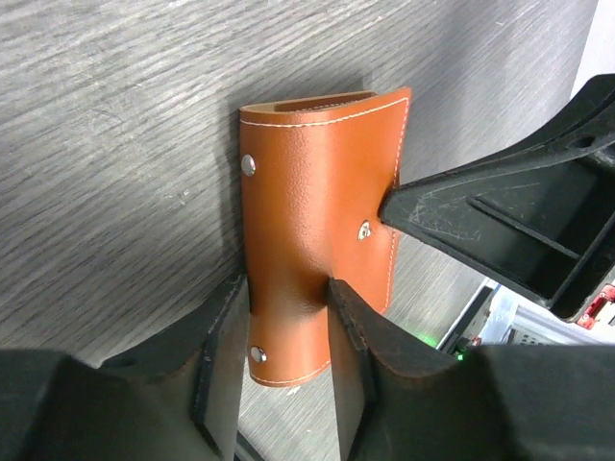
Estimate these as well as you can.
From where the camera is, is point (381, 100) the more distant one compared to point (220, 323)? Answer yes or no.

Yes.

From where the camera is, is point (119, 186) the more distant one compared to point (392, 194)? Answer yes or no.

No.

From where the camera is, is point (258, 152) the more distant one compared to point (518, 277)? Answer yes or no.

No.

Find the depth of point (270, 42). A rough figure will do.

12 cm from the camera.

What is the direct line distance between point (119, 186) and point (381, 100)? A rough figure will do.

9 cm

